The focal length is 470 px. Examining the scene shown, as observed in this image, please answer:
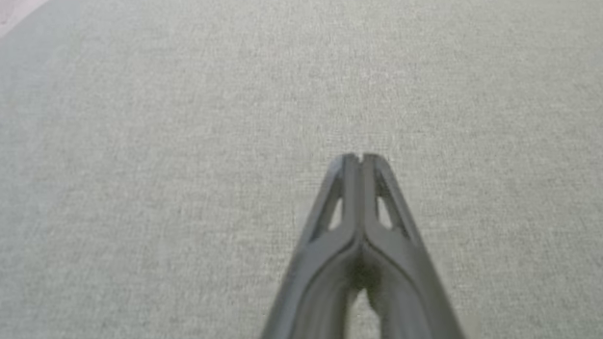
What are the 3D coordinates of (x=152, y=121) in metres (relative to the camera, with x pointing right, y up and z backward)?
(-0.083, 0.027, -0.275)

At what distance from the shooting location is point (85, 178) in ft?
0.814

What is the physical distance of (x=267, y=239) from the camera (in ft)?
0.707

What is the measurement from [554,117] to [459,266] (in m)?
0.119

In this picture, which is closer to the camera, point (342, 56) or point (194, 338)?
point (194, 338)

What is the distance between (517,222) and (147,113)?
20.8cm

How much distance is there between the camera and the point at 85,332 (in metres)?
0.195

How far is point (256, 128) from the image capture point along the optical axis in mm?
263

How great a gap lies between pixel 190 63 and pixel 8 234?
14.4cm

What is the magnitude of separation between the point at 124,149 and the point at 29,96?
0.311 feet

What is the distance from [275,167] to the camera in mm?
243

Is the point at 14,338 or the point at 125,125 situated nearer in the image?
the point at 14,338

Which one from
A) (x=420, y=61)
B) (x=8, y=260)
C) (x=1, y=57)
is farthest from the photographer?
(x=1, y=57)

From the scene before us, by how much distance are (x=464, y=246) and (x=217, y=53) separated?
0.681 ft

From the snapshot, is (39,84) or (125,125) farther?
(39,84)

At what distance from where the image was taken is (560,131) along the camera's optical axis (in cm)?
24.8

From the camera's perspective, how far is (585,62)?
0.292 metres

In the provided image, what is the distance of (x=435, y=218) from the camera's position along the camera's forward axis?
0.216 metres

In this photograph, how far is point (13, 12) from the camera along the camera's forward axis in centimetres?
118.3

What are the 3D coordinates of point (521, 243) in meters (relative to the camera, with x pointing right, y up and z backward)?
(0.099, -0.034, -0.205)

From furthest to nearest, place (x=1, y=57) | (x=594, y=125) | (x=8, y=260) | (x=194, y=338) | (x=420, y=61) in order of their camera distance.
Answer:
(x=1, y=57) → (x=420, y=61) → (x=594, y=125) → (x=8, y=260) → (x=194, y=338)

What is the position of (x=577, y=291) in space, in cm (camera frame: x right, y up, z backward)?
(11.6, -5.2, -19.0)

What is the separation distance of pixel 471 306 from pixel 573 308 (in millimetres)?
42
